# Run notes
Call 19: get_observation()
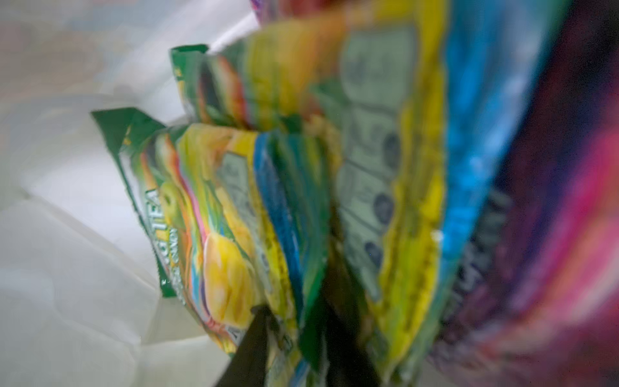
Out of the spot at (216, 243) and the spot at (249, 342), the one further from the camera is the spot at (216, 243).
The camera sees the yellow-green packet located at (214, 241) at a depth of 11.0 centimeters.
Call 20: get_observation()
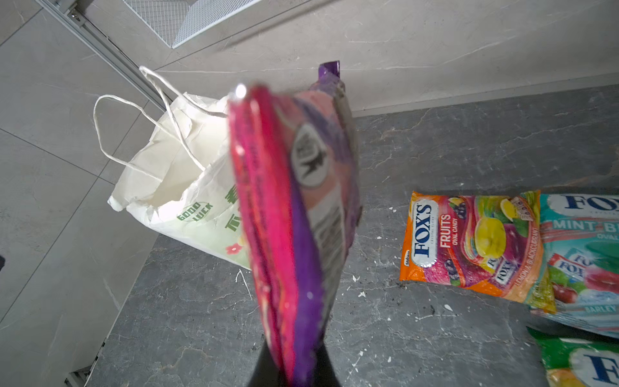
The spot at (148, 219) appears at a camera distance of 24.4 centimeters.
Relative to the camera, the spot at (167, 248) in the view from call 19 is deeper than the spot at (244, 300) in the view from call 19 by 2.1 centimeters.
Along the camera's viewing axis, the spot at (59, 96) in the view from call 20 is 52.2 centimeters out.
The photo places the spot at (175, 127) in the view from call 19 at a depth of 10.3 centimeters.
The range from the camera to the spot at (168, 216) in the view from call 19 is 12.0 centimeters.
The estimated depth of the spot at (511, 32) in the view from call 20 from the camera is 32.8 centimeters.
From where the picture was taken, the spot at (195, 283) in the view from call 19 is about 12.6 centimeters away.
